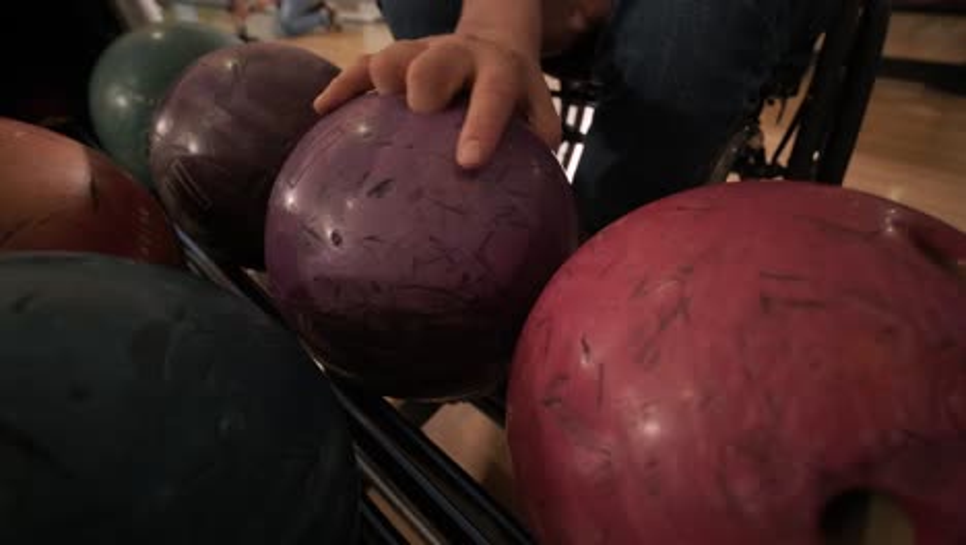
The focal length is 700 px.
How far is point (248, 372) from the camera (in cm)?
37.2
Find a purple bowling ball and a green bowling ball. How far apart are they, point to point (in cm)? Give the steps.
Purple bowling ball: pixel (415, 246), depth ≈ 46.0 cm
Green bowling ball: pixel (143, 85), depth ≈ 90.5 cm
Difference in the image plane ≈ 45.3 cm
Depth difference = 90.5 - 46.0 = 44.5 cm
Straight-line distance = √(difference in the image plane² + depth difference²) = √(45.3² + 44.5²) = 63.5 cm
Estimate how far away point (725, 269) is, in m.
0.350
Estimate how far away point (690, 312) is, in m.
0.344
